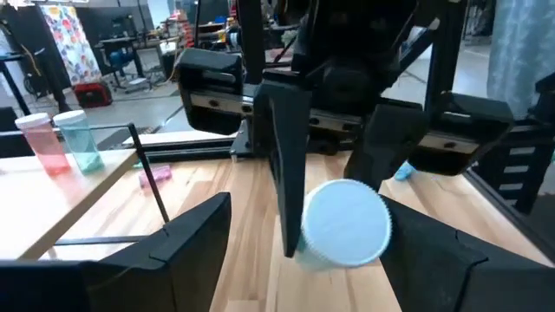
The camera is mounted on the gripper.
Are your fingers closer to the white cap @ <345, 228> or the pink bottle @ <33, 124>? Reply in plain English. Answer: From the fingertips, the nearer of the white cap @ <345, 228> and the pink bottle @ <33, 124> is the white cap.
